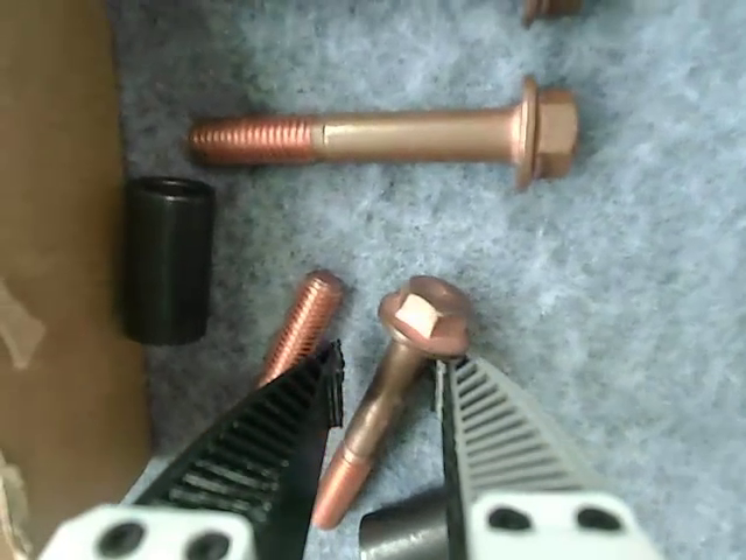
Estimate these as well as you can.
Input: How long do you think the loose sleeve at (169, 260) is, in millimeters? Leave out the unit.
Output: 37
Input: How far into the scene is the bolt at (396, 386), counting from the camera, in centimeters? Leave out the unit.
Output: 12
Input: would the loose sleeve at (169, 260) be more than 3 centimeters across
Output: No
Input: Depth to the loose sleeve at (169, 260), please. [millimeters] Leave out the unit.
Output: 111
